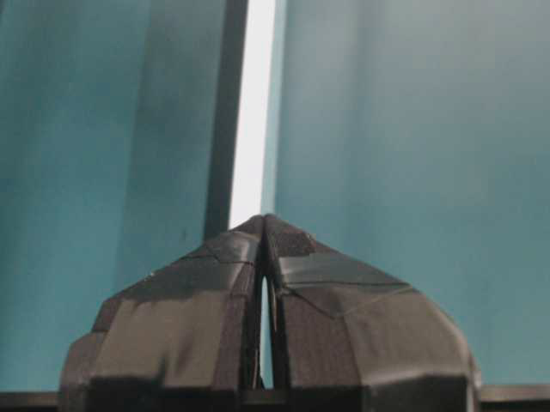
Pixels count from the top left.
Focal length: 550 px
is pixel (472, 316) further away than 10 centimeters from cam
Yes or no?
yes
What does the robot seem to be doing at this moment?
No clear task is visible, as the gripper is just facing a blue-green surface with nothing in its grasp.
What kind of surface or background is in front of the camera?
It is a plain, smooth blue-green surface with a white stripe and a dark stripe running along it.
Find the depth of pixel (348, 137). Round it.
around 35 centimeters
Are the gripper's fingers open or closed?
Closed, or very nearly so.
